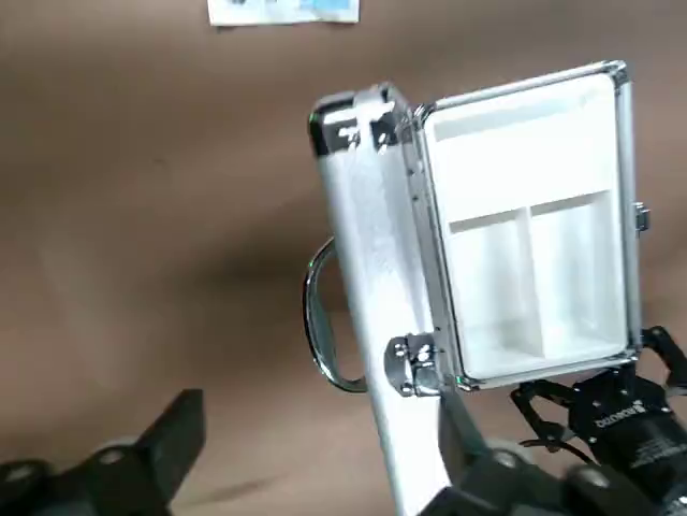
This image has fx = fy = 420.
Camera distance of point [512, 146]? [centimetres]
34.8 centimetres.
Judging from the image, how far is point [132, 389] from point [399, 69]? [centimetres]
48.1 centimetres.
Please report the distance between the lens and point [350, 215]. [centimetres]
18.3 centimetres.
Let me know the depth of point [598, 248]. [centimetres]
36.0 centimetres.
